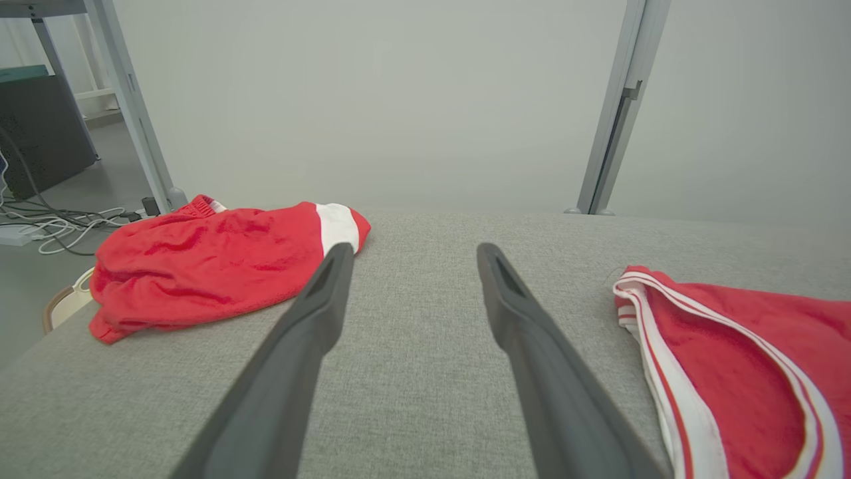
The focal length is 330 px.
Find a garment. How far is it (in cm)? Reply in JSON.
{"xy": [199, 265], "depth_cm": 27.4}
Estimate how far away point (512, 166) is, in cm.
69.1
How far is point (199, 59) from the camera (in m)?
0.65
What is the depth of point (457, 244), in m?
0.35
